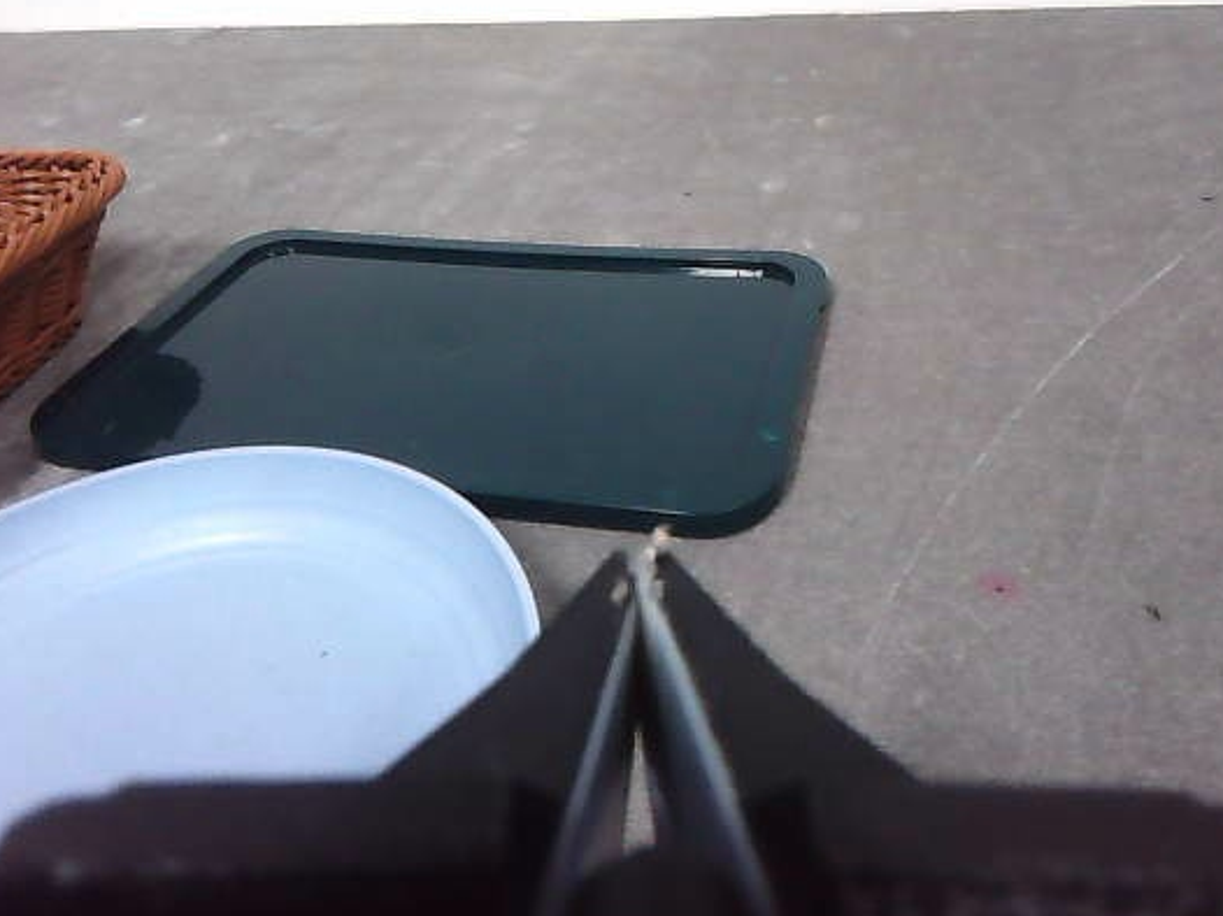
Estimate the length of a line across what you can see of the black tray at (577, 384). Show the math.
Actual size ~ 26.8 cm
Edge pixels: (89, 364), (802, 396)
Size in pixels = sqrt((802 - 89)**2 + (396 - 364)**2) = 714 px
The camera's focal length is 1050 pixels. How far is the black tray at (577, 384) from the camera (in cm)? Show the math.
Depth = focal length * actual size / size in pixels = 1050 * 26.8 / 714 = 39.4 cm
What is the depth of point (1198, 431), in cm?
32.6
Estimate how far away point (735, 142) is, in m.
0.544
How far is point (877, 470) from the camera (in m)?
0.323
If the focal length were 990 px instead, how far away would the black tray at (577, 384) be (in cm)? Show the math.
Depth = focal length * actual size / size in pixels = 990 * 26.8 / 714 = 37.2 cm
